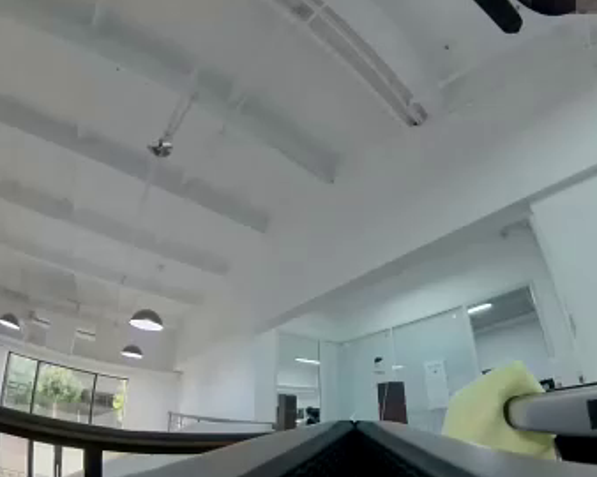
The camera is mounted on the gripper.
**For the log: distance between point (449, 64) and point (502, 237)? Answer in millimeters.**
2574

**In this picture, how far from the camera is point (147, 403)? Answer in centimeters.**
621.7

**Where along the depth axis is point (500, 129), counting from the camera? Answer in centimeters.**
173.5

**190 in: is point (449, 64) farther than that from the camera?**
nope

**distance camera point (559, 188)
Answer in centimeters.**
123.9

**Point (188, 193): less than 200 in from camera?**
yep

